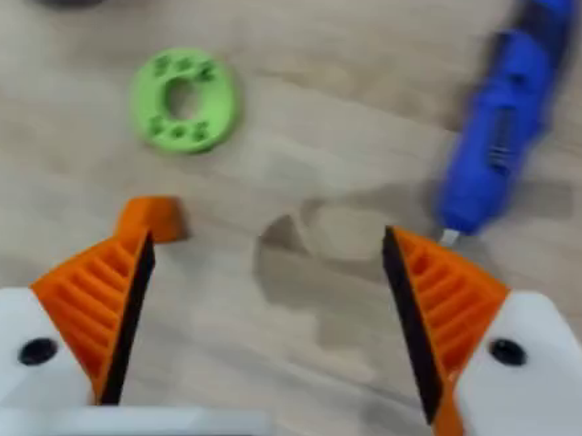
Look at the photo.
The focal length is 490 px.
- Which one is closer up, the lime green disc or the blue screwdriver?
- Between the lime green disc and the blue screwdriver, the lens is nearest to the blue screwdriver.
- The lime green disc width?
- The lime green disc is approximately 9.0 cm in width.
